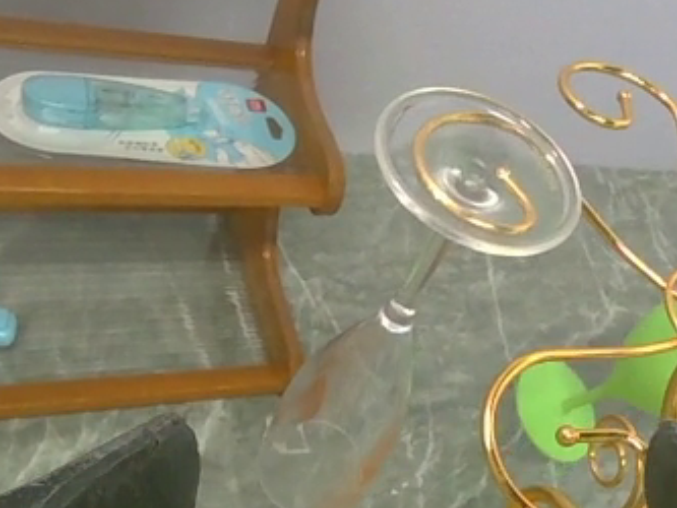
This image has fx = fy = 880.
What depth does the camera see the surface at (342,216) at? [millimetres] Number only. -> 761
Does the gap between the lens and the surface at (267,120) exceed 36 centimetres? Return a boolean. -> True
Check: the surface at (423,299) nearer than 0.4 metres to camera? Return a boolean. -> False
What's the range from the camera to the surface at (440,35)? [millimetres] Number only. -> 760
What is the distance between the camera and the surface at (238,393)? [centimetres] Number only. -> 59.3
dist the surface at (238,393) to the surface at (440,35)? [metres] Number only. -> 0.359
